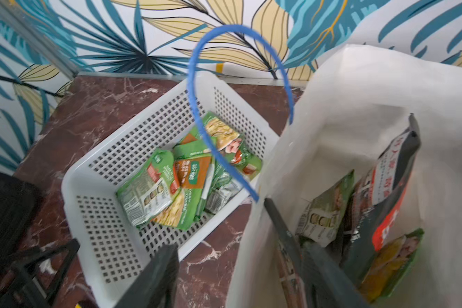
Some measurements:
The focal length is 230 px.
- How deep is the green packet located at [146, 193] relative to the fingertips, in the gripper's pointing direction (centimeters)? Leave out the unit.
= 30.5
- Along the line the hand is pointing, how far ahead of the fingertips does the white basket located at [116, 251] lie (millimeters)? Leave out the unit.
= 203
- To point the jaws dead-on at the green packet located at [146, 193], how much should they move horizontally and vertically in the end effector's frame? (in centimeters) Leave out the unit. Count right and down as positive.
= [-19.4, 25.1]
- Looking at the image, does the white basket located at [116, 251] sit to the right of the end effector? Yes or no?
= No.
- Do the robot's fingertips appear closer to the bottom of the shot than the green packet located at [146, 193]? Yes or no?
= Yes.
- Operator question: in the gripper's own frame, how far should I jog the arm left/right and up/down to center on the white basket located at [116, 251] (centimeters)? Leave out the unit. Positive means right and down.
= [-21.3, 27.9]
